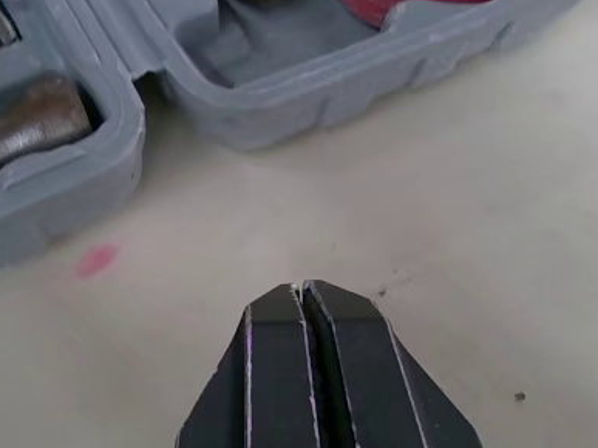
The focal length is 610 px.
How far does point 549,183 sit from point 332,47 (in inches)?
2.45

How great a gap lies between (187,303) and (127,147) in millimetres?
34

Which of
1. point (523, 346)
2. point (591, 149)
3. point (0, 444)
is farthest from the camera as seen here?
point (591, 149)

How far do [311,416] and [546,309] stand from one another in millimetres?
90

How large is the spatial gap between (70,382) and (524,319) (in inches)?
3.76

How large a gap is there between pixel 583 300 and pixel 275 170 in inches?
2.90

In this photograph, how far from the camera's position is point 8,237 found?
0.109 meters

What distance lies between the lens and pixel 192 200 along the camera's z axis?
0.439 feet

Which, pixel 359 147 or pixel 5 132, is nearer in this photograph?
pixel 5 132

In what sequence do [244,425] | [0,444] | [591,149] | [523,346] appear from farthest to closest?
[591,149] > [523,346] > [0,444] > [244,425]

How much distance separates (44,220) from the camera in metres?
0.111

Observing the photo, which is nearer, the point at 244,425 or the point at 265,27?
the point at 244,425

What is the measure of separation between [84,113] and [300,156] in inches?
1.92

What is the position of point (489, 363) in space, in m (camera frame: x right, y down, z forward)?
(0.039, 0.029, 0.126)

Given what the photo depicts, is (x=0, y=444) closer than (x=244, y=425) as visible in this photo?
No

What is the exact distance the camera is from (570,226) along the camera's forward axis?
0.480ft

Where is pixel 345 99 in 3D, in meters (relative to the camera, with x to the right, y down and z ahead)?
(0.010, -0.027, 0.136)

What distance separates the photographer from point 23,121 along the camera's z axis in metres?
0.115

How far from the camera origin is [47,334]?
116 millimetres

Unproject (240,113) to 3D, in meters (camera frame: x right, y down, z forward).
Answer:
(-0.012, -0.022, 0.123)

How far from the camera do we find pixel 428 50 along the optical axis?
0.139 metres

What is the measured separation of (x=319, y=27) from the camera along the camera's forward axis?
6.21 inches

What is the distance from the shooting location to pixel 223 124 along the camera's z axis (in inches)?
5.00
